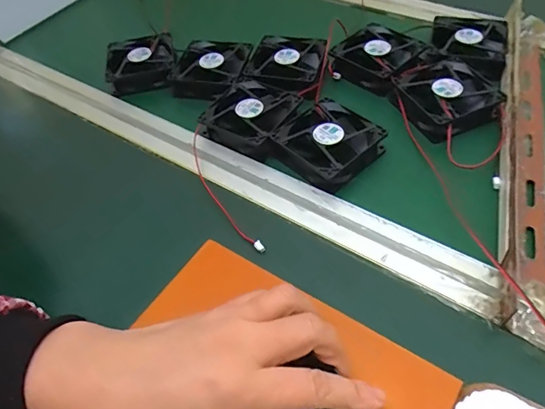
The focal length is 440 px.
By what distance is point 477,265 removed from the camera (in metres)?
0.336

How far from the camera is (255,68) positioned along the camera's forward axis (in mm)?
483

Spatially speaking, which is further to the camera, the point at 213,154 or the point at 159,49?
the point at 159,49

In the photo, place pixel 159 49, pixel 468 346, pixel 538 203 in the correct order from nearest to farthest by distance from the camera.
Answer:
pixel 468 346, pixel 538 203, pixel 159 49

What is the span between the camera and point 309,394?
0.218m

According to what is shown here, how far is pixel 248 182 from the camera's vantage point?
16.02 inches

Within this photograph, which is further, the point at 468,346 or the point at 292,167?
the point at 292,167

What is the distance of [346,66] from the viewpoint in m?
0.489

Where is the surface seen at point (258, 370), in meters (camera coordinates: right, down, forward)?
(-0.007, 0.083, 0.222)

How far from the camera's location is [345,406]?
0.226m

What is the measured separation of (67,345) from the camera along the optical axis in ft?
0.757

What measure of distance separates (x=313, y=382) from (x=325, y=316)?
42 mm

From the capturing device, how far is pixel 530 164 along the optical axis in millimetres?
389

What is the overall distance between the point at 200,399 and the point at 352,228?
0.201 m

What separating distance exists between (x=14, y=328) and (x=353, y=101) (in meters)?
0.360

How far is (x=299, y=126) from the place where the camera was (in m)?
0.427

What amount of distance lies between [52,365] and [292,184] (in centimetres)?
24.2

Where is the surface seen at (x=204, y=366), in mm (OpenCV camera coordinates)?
(-33, 79, 215)

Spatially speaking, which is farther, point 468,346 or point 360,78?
point 360,78

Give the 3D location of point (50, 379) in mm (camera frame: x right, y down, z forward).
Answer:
(-109, 86, 217)

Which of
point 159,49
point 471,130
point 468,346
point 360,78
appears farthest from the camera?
point 159,49

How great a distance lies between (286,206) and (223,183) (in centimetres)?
6.8

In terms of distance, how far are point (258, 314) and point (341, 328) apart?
0.051m
